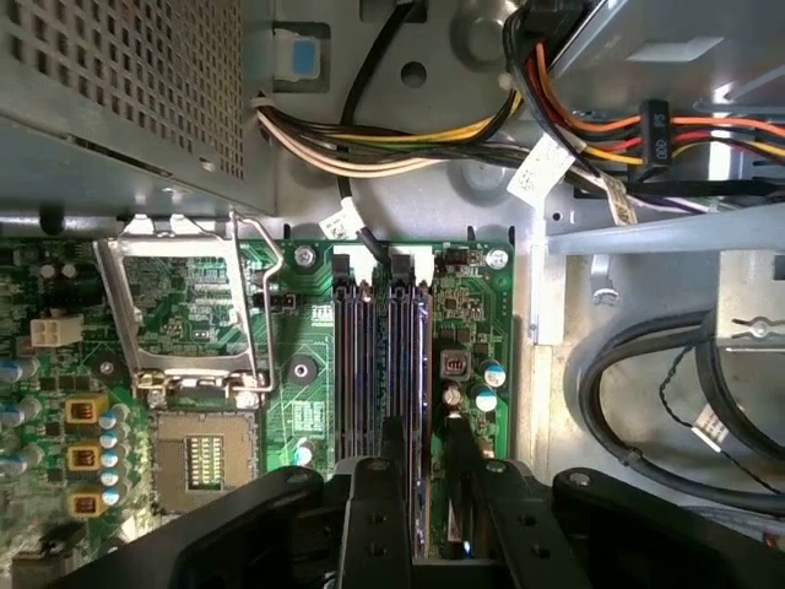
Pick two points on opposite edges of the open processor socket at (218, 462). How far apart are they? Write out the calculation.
Actual span ≈ 4.0 cm
Edge pixels: (153, 462), (256, 462)
Apparent span = 256 - 153 = 103 px
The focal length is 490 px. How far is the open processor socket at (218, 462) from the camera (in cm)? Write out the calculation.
Distance from the camera = focal length × actual span / apparent span = 490 × 4.0 / 103 = 19.0 cm
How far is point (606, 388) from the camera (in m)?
0.205
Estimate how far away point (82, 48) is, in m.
0.071
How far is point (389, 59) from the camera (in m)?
0.186
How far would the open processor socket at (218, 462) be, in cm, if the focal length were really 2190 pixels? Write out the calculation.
Distance from the camera = focal length × actual span / apparent span = 2190 × 4.0 / 103 = 85.0 cm
